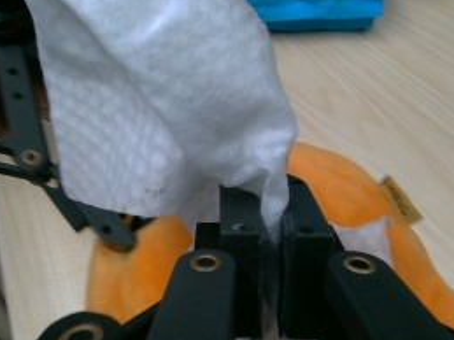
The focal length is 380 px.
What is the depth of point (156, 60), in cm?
7.6
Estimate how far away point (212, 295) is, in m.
0.060
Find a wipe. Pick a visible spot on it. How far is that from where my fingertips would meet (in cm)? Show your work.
Where the fingertips would meet: pixel (252, 195), depth ≈ 11.2 cm
Wipe: pixel (174, 125), depth ≈ 8.3 cm
Ahead = object depth − fingertip depth = 8.3 − 11.2 = -2.9 cm
Right of the fingertips ≈ -1.9 cm
Down from the fingertips ≈ -1.7 cm
Straight-line distance = √(ahead² + right² + down²) = √((-2.9)² + (-1.9)² + (-1.7)²) = 3.9 cm
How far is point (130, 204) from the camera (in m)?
0.110
